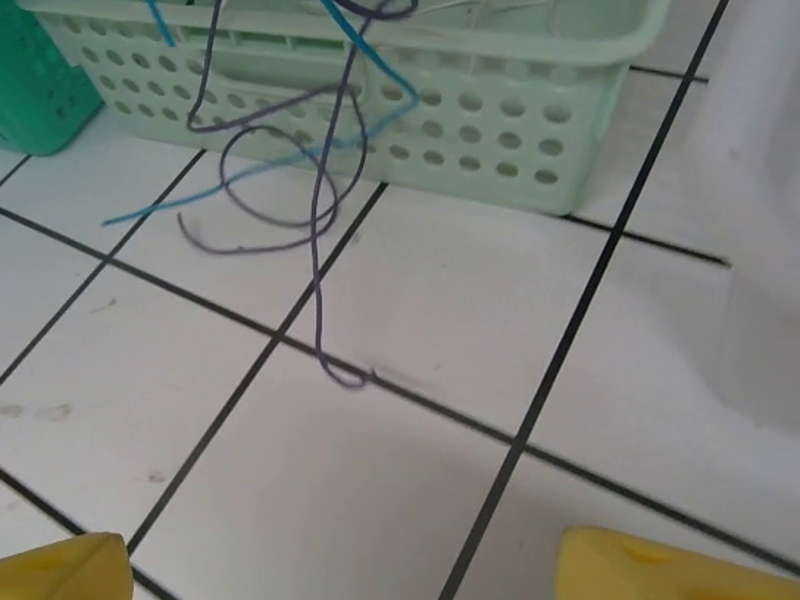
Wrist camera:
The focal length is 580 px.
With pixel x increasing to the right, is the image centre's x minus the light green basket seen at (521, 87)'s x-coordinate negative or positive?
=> Negative.
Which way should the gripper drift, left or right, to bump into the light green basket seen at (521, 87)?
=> Right.
